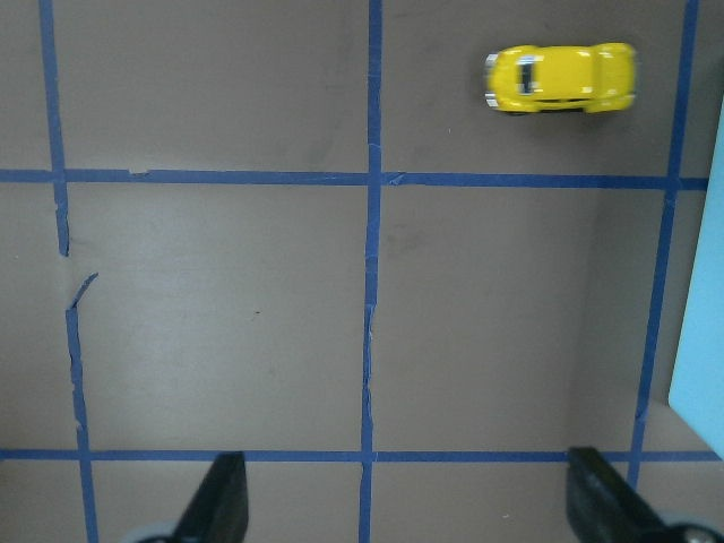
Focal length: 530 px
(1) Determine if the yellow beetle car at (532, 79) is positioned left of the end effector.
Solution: No.
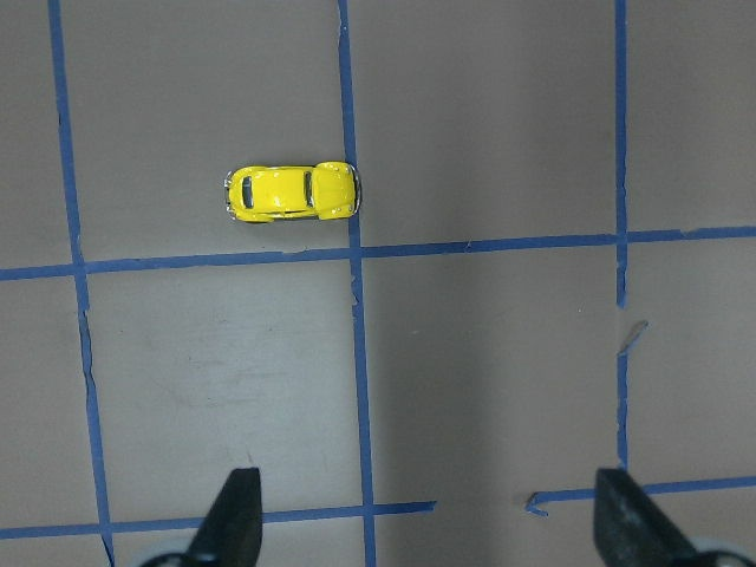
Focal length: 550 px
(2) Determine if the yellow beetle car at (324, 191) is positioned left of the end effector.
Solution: Yes.
